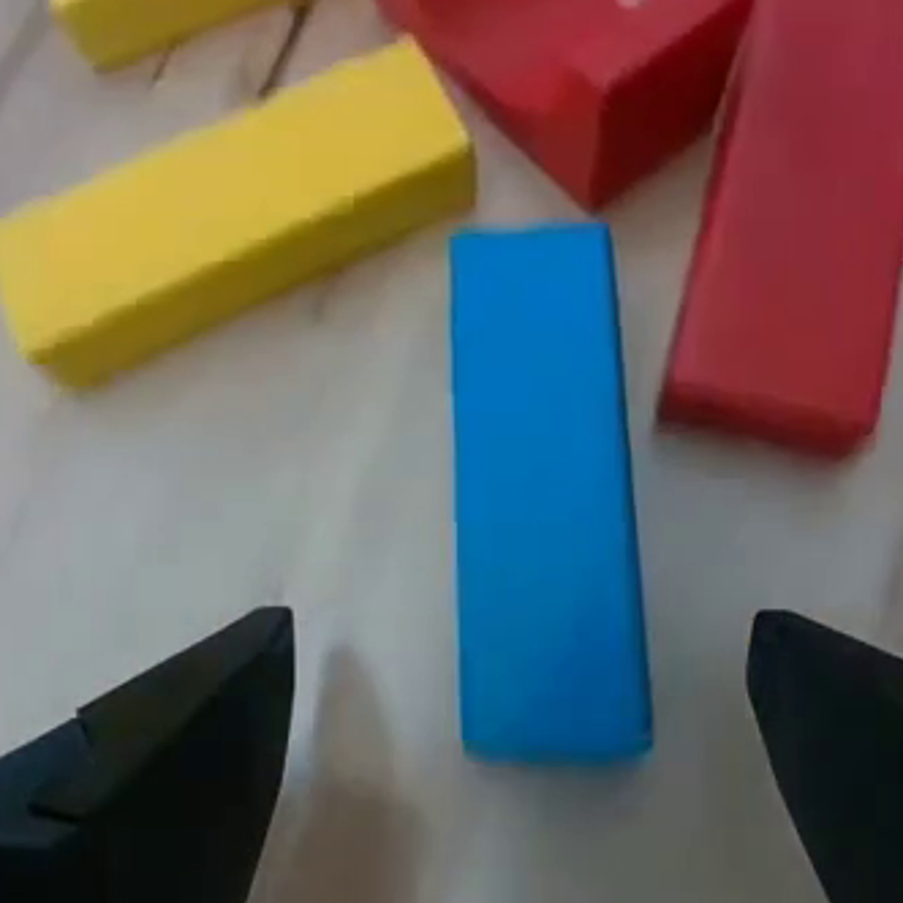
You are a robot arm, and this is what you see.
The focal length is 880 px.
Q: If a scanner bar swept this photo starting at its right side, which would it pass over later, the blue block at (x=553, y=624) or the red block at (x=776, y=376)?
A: the blue block
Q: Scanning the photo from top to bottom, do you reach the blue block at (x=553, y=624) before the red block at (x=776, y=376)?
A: no
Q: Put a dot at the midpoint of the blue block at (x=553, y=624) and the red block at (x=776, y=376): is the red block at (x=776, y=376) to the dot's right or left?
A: right
